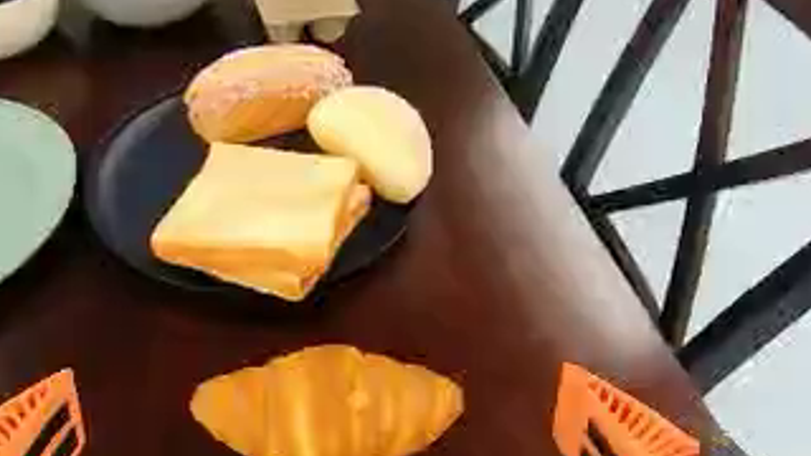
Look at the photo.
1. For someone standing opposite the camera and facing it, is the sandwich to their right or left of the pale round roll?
right
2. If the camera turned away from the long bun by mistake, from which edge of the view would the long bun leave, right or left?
left
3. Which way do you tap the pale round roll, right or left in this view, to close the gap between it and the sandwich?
left
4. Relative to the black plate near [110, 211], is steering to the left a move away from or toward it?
toward
